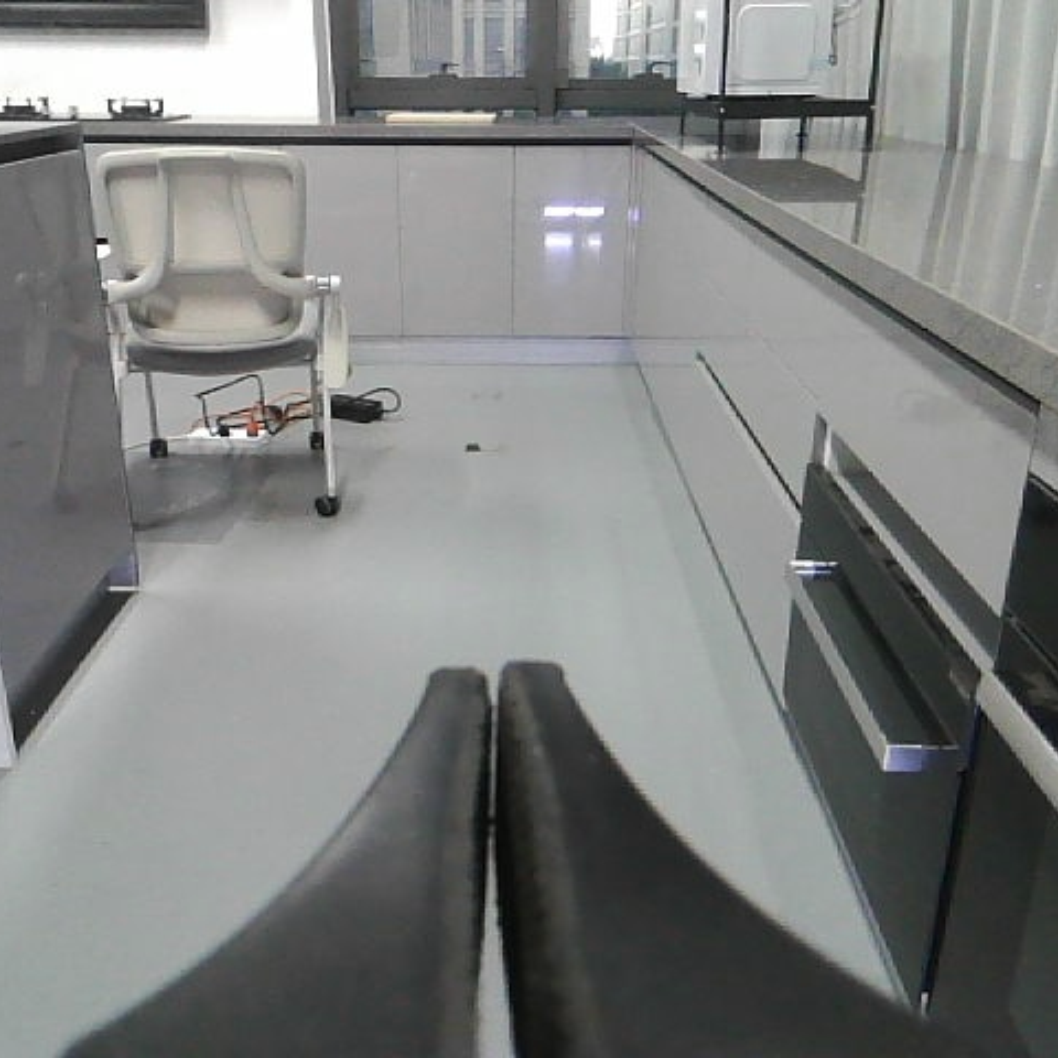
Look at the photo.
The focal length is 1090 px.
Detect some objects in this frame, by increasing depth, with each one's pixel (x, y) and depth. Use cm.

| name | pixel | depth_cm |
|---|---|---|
| black oven | [878, 697] | 115.4 |
| white chair | [208, 243] | 241.1 |
| small black object | [369, 413] | 336.0 |

